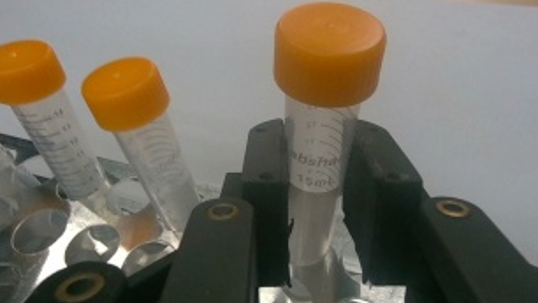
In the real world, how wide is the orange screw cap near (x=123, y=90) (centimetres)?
approximately 2.0 centimetres

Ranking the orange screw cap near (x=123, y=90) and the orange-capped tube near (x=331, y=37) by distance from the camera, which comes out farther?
the orange screw cap

